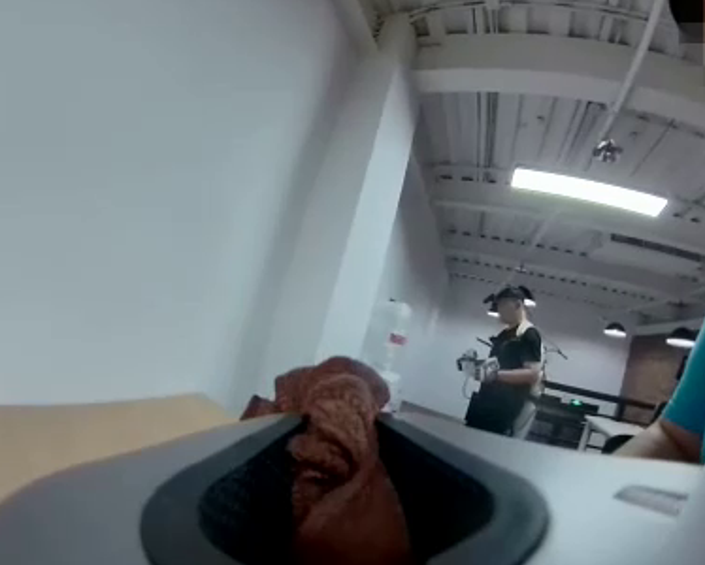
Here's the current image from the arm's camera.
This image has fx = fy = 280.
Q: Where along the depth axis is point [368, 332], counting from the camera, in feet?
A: The camera is separated from point [368, 332] by 5.9 feet.
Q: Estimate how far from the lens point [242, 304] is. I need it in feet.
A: Point [242, 304] appears at a camera distance of 3.2 feet.
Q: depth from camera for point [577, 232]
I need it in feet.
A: From the viewpoint of this photo, point [577, 232] is 10.5 feet away.
